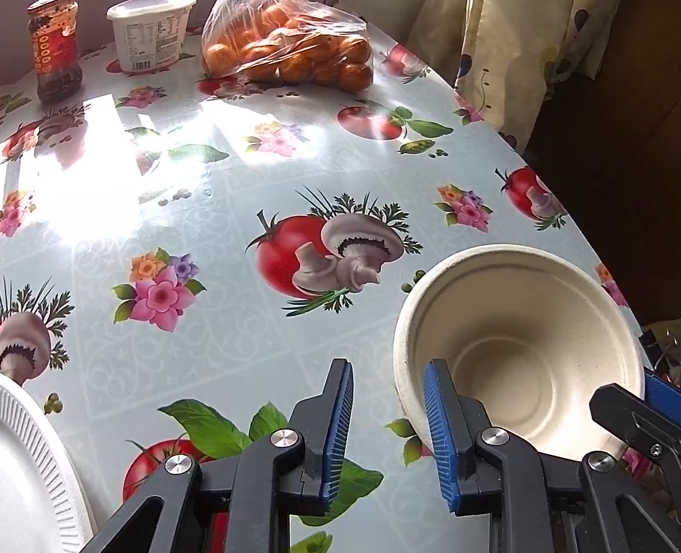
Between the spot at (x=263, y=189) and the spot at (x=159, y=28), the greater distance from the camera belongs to the spot at (x=159, y=28).
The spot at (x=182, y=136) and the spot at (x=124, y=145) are 5.5 cm apart.
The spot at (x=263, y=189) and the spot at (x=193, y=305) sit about 10.5 cm from each other.
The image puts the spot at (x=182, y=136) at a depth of 27.3 cm.
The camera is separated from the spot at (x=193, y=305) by 19.1 cm.
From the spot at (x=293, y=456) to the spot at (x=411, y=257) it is 18.9 cm.
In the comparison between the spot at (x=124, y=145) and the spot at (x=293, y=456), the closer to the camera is the spot at (x=293, y=456).
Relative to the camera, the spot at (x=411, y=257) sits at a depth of 24.4 cm.
